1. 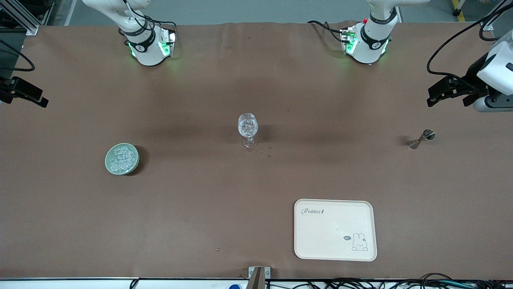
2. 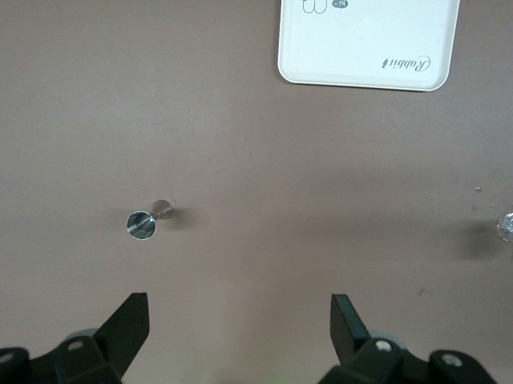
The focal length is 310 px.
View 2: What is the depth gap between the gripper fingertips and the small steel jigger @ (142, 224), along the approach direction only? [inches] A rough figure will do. 13
